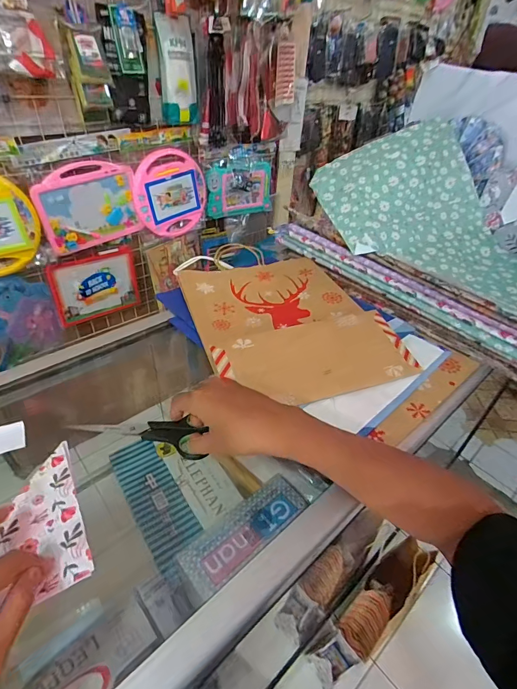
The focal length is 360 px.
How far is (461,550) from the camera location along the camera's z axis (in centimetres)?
31.3

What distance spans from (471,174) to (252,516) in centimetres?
67.1

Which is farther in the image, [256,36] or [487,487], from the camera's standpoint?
[487,487]

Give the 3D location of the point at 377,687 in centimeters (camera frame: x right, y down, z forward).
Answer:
(33.7, 97.2, 102.2)

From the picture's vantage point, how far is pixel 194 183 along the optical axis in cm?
125.3

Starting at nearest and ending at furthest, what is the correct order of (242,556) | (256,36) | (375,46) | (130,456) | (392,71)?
(242,556), (130,456), (256,36), (375,46), (392,71)

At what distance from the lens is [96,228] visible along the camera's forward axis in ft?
3.757

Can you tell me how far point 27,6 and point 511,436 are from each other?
2336 mm

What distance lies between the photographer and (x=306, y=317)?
0.553 metres

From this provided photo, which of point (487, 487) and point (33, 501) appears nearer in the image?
point (33, 501)

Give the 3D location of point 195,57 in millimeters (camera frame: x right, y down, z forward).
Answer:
(-177, -808, 1015)

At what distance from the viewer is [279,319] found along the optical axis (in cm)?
55.0

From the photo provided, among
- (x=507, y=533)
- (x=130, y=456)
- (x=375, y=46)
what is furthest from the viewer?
(x=375, y=46)

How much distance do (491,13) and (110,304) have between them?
219.1 cm

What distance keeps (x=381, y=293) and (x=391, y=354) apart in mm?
152

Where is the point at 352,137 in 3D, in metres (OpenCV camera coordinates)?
(0.466, -1.030, 1.791)

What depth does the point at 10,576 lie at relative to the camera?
243mm

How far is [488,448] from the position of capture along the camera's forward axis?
67.42 inches

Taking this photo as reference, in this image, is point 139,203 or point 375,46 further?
point 375,46

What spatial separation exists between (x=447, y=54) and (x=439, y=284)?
6.769 feet

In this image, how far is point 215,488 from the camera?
571 mm

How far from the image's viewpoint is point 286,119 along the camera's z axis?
129.6cm

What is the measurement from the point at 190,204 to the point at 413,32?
1.294 metres
